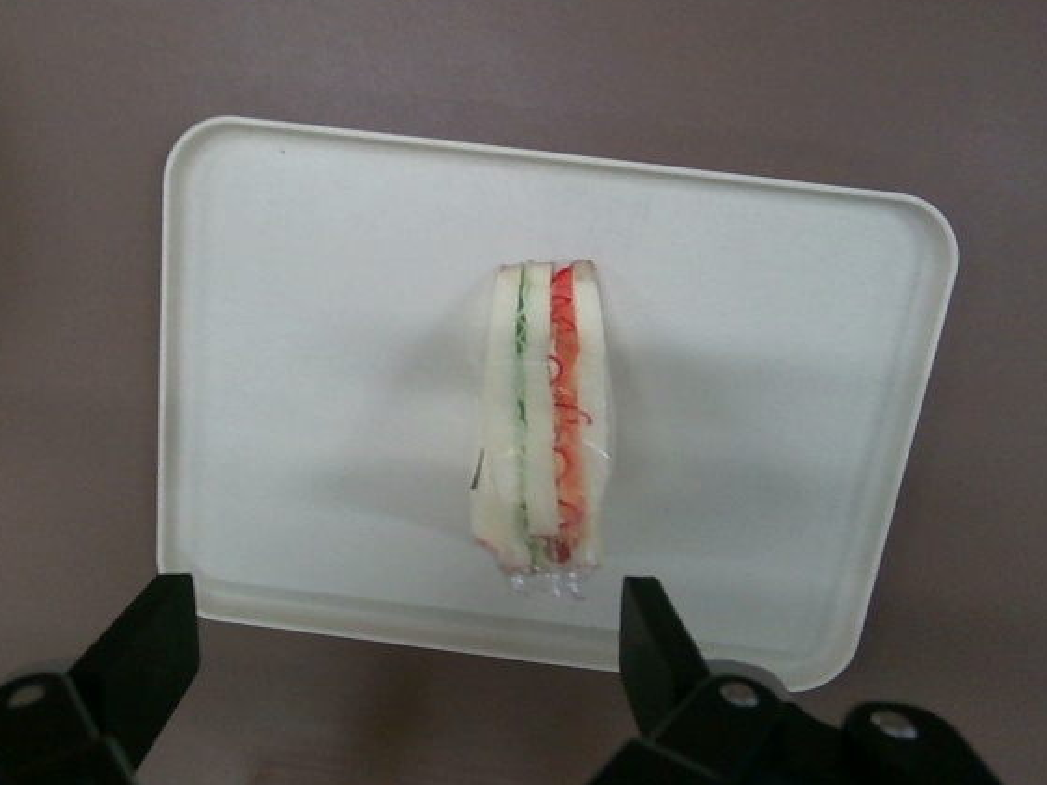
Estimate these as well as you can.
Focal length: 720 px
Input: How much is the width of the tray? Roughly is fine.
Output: 27 cm
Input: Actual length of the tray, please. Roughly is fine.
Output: 38 cm
